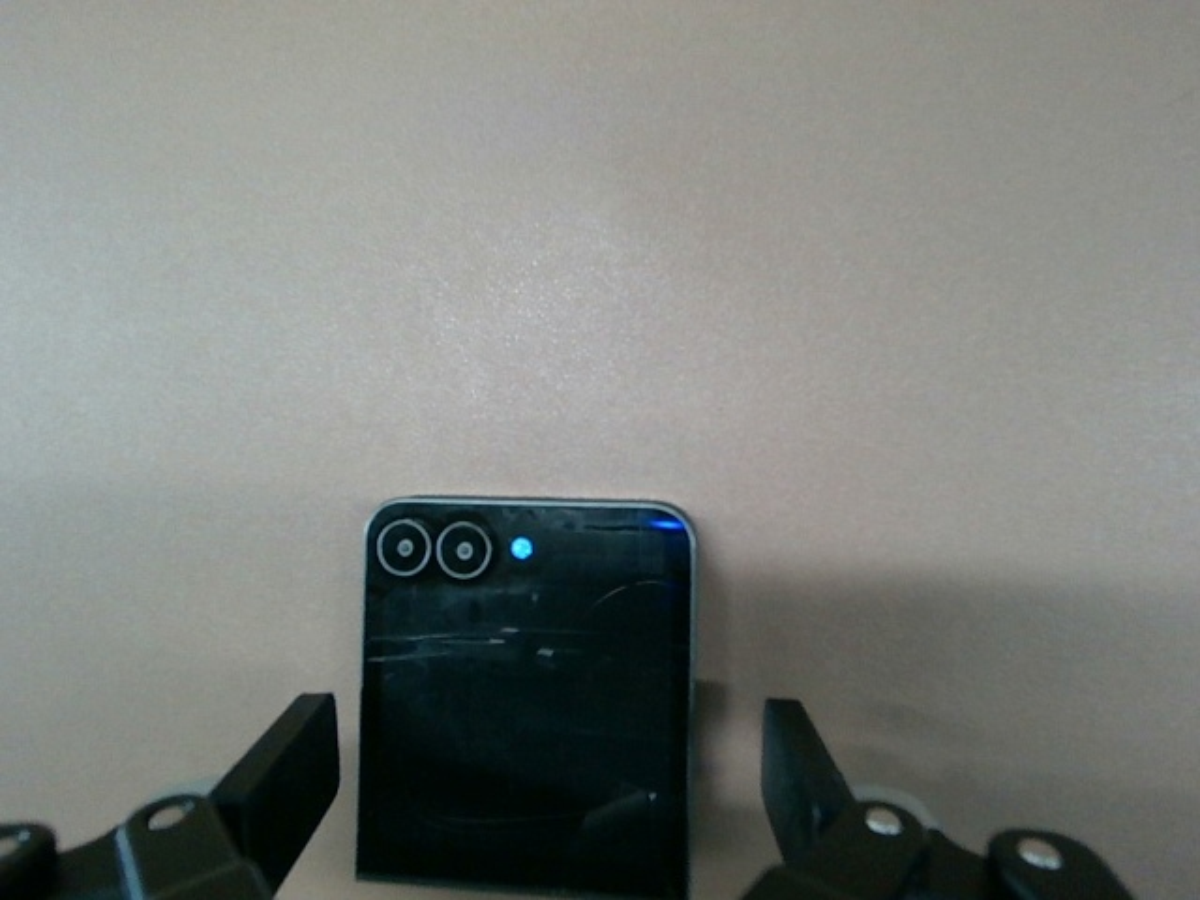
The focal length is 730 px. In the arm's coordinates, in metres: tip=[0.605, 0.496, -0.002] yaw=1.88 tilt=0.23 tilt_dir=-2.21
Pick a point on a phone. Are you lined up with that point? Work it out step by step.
Phone: pixel (524, 694)
Where the gripper would land: (556, 717)
Offset right in the picture ≈ -0.005 m
Offset up in the picture ≈ 0.007 m
Picture right, in the arm's axes = (cos(yaw), sin(yaw)) = (cos(1.88), sin(1.88)) = (-0.304, 0.953)
Picture up, in the arm's axes = (-sin(yaw), cos(yaw)) = (-0.953, -0.304)
Move = offset right · picture right + offset up · picture up = -0.005 · (-0.304, 0.953) + 0.007 · (-0.953, -0.304) = (-0.005, -0.007) m
Target = tip + move = (0.605, 0.496) + (-0.005, -0.007) = (0.600, 0.489) m
Length of the move = √((-0.005)² + (-0.007)²) = 0.009 m
Lined up (within 0.02 m)? 0.009 < 0.02, so yes
